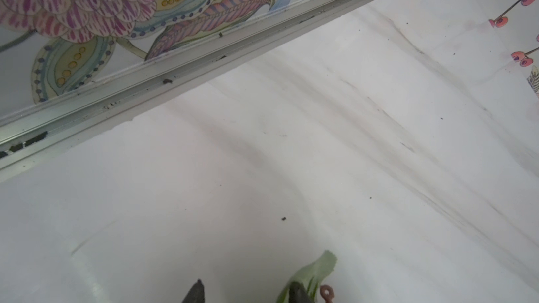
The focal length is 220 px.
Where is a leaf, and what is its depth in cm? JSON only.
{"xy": [67, 64], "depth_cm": 14.6}
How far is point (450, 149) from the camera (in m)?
0.209
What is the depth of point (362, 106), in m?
0.183
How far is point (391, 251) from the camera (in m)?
0.162
